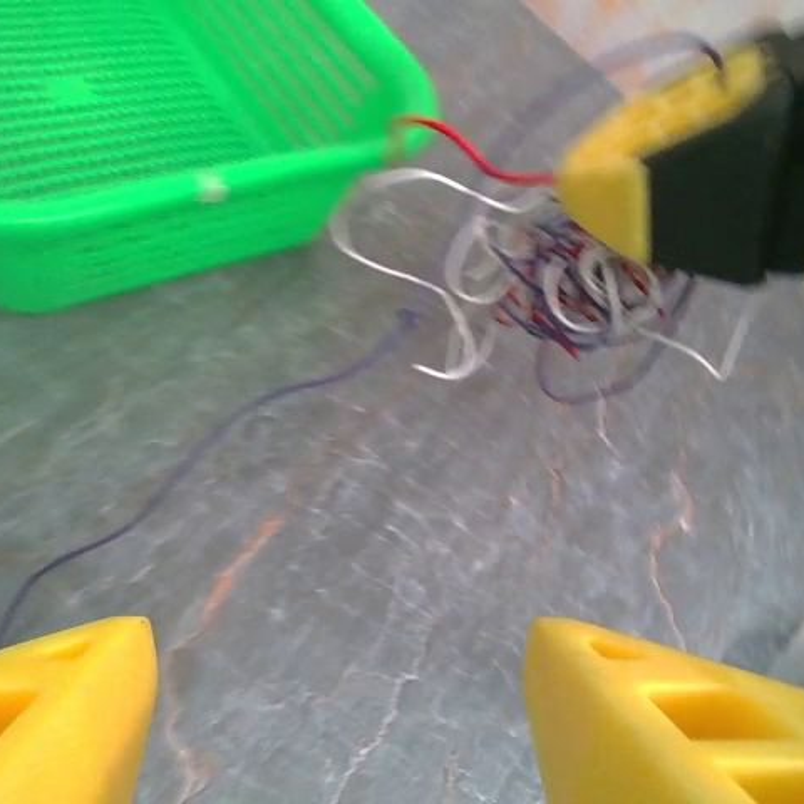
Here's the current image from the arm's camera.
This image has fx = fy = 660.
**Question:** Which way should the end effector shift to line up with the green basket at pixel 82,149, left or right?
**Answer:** left

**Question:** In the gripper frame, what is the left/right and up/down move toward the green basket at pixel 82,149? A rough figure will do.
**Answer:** left by 14 cm, up by 4 cm

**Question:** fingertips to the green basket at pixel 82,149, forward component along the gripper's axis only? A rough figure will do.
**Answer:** 32 cm

